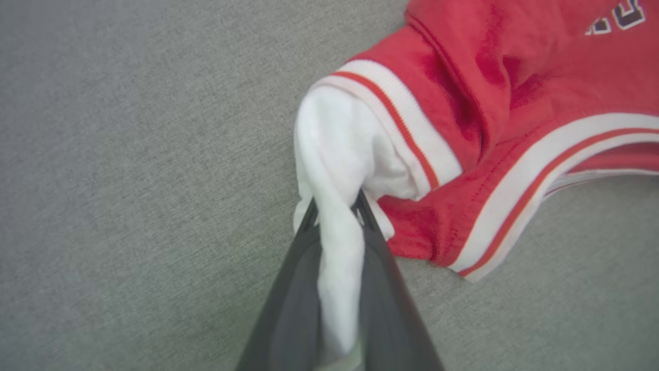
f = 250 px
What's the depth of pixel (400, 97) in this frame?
It's 92 mm away.
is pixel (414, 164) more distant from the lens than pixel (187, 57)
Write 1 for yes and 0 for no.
0
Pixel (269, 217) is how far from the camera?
Around 125 mm.
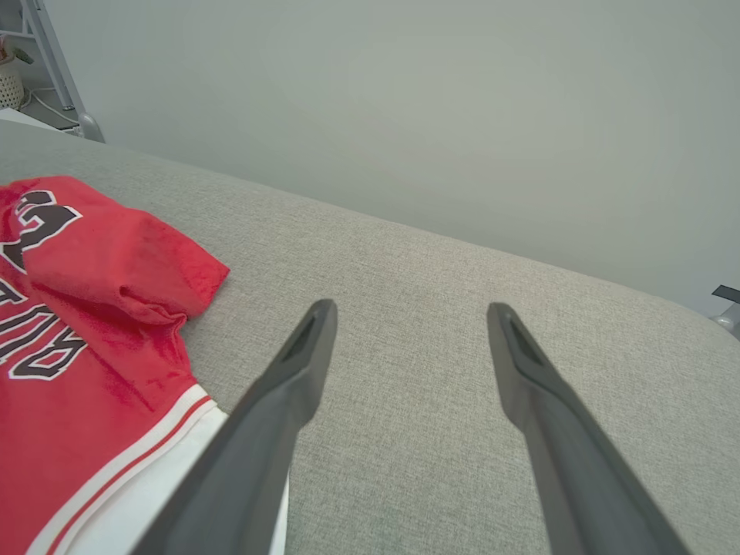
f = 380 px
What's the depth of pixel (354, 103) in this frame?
It's 525 mm away.
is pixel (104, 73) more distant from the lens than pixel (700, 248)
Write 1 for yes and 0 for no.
1
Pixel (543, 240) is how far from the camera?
Around 544 mm.
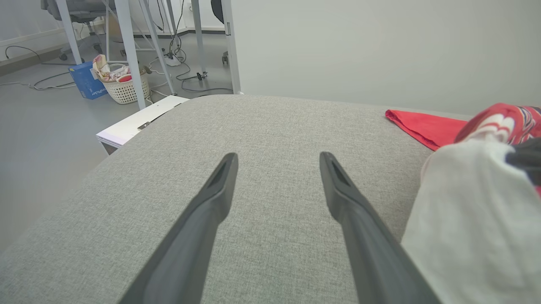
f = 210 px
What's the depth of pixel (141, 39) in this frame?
It's 2415 mm away.
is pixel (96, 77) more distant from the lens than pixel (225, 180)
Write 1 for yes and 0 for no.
1
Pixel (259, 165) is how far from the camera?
Around 245 mm.
